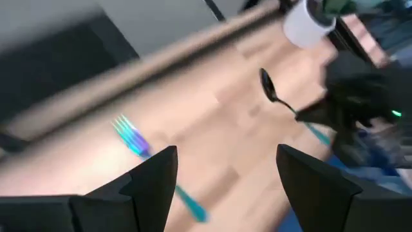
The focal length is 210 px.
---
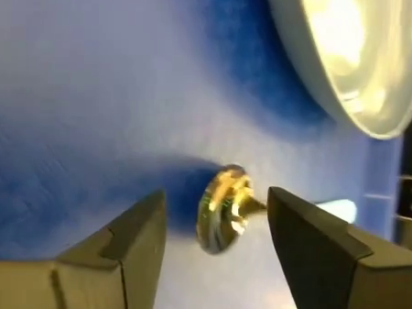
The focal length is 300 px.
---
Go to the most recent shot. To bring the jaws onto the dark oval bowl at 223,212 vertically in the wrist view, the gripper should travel 15 mm down.
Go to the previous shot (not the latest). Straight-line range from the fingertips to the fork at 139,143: 253 mm.
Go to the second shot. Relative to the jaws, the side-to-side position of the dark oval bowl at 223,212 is 5 mm to the right.
